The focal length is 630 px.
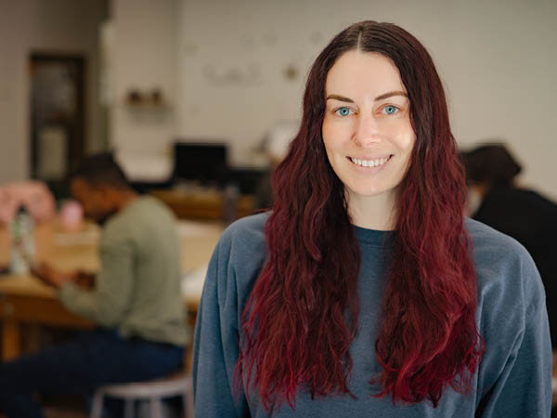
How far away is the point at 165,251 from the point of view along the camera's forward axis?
239 centimetres

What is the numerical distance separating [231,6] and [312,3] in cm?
84

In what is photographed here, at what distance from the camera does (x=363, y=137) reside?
100 centimetres

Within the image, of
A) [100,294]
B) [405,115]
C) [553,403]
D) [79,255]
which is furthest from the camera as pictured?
[79,255]

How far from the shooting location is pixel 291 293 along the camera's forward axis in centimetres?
108

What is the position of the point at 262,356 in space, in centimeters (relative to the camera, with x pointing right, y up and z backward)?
(-3, -25, -109)

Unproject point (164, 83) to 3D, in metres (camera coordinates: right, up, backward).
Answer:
(-1.23, 1.36, -6.82)

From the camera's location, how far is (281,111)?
6254mm

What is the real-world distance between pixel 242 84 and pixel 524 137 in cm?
272

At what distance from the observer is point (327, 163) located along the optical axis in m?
1.11

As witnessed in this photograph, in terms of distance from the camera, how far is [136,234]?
7.64ft

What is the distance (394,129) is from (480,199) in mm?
1794

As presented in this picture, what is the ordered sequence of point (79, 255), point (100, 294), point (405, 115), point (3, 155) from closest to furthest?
1. point (405, 115)
2. point (100, 294)
3. point (79, 255)
4. point (3, 155)

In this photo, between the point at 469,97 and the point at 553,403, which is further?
the point at 469,97

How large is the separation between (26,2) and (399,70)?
7.76 meters

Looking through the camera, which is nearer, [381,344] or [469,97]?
[381,344]

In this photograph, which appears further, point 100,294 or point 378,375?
point 100,294

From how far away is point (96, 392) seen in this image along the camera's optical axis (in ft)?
7.66

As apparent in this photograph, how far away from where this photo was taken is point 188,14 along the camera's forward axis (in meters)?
6.43

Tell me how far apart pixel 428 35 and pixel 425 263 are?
16.5 ft

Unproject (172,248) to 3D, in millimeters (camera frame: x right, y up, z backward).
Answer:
(-410, -152, -2434)

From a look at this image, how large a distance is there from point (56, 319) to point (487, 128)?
13.9 feet

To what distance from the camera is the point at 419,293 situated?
3.49 ft
